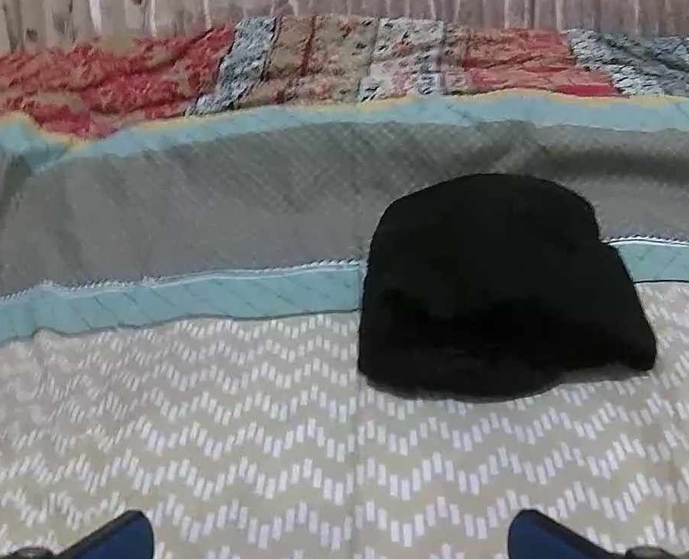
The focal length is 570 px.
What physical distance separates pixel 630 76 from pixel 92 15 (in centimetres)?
111.3

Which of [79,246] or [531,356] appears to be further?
[79,246]

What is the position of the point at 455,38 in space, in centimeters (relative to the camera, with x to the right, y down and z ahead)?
(21.2, -47.5, 101.1)

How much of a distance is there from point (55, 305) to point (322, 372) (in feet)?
1.01

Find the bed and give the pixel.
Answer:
[247,470]

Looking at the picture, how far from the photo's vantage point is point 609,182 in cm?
61.3

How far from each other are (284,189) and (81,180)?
0.850 ft

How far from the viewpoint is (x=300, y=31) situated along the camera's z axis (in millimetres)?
1053

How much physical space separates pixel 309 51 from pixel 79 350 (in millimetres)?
754

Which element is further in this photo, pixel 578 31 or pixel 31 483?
pixel 578 31

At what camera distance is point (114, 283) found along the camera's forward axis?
21.96 inches

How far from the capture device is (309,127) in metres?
0.61

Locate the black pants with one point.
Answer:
[498,287]

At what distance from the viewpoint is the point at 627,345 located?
38.5 centimetres

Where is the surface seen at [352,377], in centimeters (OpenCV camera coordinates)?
(0.6, 7.2, 40.9)

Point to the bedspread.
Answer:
(95,410)

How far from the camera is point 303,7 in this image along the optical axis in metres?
1.16

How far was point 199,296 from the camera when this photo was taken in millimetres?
514

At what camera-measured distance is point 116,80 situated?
3.055 feet

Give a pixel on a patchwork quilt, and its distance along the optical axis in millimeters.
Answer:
[324,61], 991 millimeters

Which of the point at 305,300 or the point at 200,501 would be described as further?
the point at 305,300
